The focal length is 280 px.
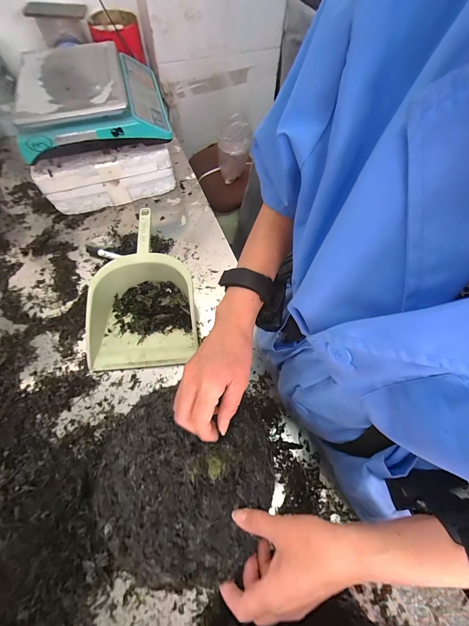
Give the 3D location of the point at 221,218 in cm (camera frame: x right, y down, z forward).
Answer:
(-4.9, -37.2, 108.2)

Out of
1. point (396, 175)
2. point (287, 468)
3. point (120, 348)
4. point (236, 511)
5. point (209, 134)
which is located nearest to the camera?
point (396, 175)

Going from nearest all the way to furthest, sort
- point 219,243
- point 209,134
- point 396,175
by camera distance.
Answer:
point 396,175 < point 219,243 < point 209,134

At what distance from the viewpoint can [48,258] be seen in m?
0.69

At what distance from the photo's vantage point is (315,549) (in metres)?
0.24

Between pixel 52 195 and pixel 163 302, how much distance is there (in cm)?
40.8

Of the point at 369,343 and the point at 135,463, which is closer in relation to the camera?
the point at 369,343

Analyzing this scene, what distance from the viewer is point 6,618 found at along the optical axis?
0.41m

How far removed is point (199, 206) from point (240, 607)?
2.556ft

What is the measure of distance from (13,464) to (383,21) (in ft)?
2.33

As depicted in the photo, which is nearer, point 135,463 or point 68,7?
point 135,463

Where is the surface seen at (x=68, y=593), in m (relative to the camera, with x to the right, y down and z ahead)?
(-0.245, 0.415, 0.426)

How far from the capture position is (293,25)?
887 millimetres

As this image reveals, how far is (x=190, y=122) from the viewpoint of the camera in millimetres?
1052

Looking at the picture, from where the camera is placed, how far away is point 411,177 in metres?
0.15

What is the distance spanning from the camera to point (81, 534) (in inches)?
17.70

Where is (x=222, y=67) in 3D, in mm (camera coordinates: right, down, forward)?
(-41, -837, 927)

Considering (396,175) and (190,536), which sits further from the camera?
(190,536)

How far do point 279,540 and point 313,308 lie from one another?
215 mm

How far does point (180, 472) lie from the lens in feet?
1.07

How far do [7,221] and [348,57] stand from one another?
35.45 inches

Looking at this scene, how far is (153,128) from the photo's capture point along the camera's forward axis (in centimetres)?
63.3

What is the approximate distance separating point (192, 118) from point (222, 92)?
139 mm
